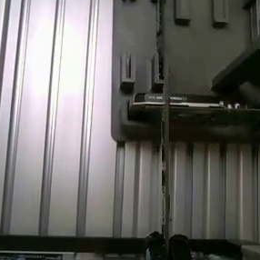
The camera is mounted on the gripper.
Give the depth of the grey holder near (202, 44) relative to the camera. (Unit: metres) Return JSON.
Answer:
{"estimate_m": 0.425}
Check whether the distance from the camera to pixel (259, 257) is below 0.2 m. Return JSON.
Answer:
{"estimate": false}
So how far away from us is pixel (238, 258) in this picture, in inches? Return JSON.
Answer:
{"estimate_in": 13.5}
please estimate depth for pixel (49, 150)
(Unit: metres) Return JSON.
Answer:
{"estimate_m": 0.392}
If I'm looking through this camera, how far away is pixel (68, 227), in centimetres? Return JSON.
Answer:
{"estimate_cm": 37.9}
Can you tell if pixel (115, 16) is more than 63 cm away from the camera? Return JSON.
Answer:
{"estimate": false}
